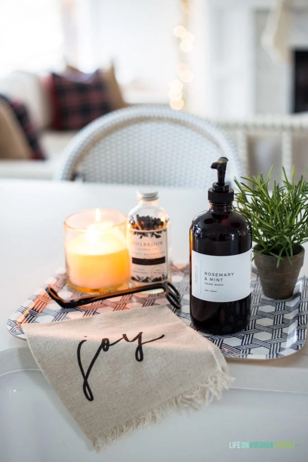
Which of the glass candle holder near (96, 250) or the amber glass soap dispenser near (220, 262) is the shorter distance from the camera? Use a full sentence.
Between the glass candle holder near (96, 250) and the amber glass soap dispenser near (220, 262), the one closer to the camera is the amber glass soap dispenser.
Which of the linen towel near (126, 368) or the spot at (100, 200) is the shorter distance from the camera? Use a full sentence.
Between the linen towel near (126, 368) and the spot at (100, 200), the one closer to the camera is the linen towel near (126, 368).
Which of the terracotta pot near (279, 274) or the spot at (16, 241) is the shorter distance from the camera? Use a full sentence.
Between the terracotta pot near (279, 274) and the spot at (16, 241), the one closer to the camera is the terracotta pot near (279, 274).
